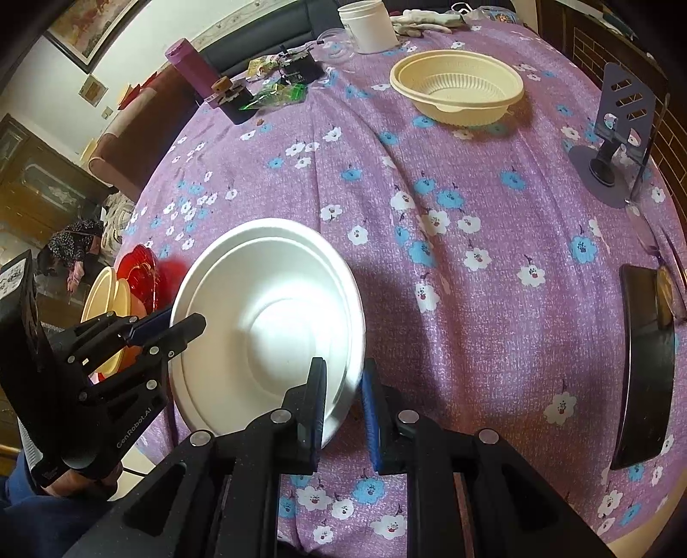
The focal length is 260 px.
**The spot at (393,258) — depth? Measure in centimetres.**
It's roughly 19.3cm from the lens.

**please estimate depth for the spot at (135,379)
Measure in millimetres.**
I'd estimate 117mm.

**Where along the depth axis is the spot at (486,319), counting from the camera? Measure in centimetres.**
Somewhere near 15.6cm.

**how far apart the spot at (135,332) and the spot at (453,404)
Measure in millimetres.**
Best guess: 214mm.

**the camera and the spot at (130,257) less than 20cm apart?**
No.

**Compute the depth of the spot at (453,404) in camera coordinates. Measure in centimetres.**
12.8cm or so.

